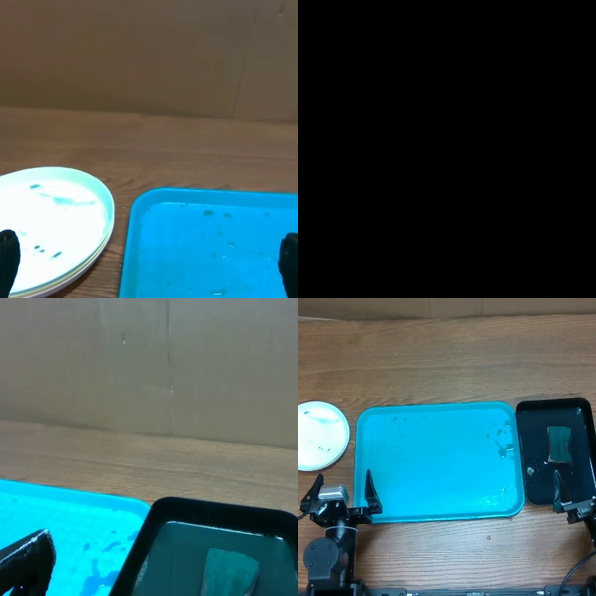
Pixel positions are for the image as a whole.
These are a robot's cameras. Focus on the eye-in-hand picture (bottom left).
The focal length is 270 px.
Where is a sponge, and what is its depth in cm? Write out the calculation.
Position in the image: (229, 569)
Opposite edges: (204, 571), (256, 579)
Span in pixels = sqrt((256 - 204)**2 + (579 - 571)**2) = 53 px
Real span ~ 5.0 cm
Depth = focal length * real span / span in pixels = 270 * 5.0 / 53 = 25.5 cm
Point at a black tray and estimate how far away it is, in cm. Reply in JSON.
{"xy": [225, 515], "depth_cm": 35.1}
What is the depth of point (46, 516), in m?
0.38
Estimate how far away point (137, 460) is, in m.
0.54
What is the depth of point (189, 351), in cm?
56.0
